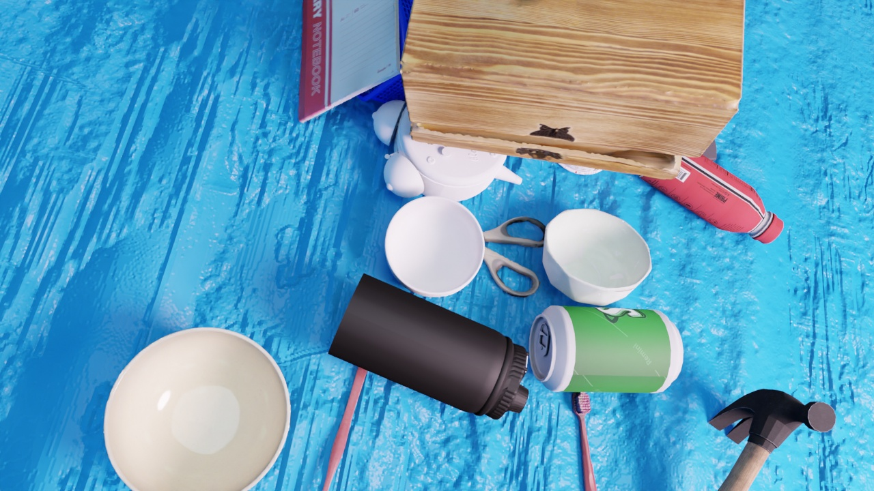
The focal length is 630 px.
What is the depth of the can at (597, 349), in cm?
65.3
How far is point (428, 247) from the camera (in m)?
0.64
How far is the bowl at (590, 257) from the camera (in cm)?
68.7
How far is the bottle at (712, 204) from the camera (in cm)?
75.8
